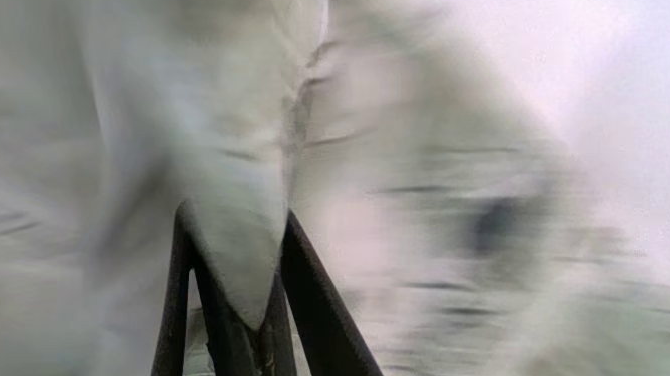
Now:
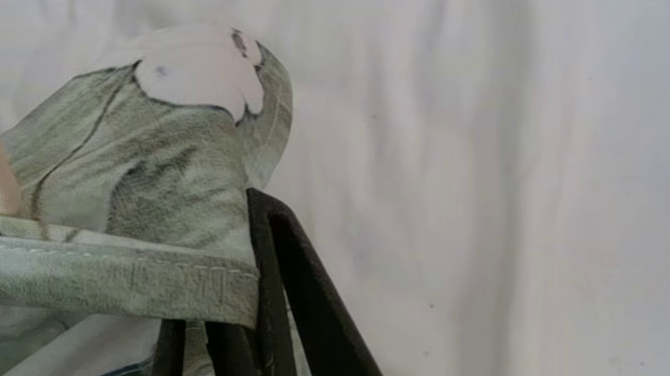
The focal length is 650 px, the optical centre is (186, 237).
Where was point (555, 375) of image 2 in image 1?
out of view
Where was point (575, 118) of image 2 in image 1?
out of view
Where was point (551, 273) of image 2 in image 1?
out of view
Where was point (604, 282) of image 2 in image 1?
out of view
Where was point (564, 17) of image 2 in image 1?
out of view
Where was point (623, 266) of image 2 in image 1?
out of view
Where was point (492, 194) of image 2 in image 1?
out of view
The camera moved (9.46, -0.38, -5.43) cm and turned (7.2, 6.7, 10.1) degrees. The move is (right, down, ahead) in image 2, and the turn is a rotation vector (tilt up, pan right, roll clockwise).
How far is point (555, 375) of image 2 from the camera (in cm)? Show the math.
Match in image 1: out of view, so can't triangulate
Estimated depth ~ 21.9 cm
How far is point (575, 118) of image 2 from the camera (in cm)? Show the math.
Match in image 1: out of view, so can't triangulate
Estimated depth ~ 22.0 cm
